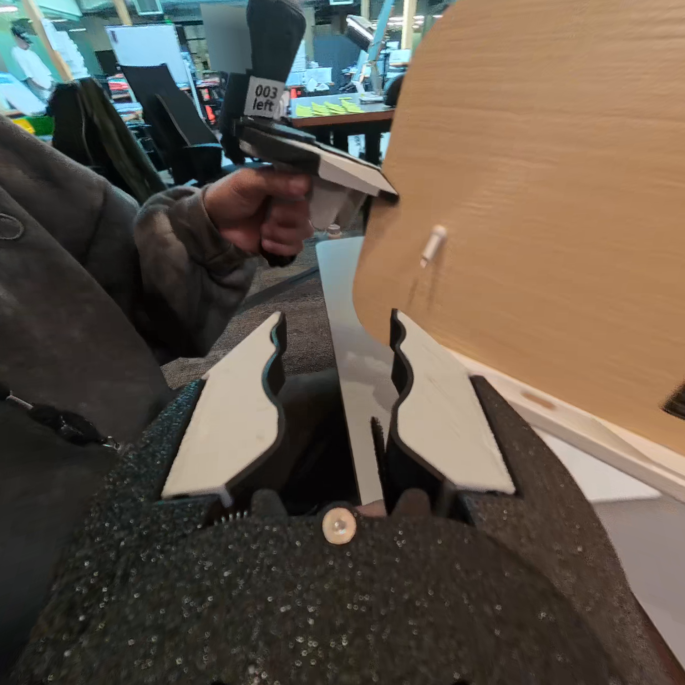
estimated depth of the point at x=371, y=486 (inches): 10.5
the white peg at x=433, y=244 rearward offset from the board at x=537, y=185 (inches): 1.4
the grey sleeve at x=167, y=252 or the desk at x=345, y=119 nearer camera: grey sleeve
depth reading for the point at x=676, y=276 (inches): 5.6
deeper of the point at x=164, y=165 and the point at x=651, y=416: point at x=164, y=165
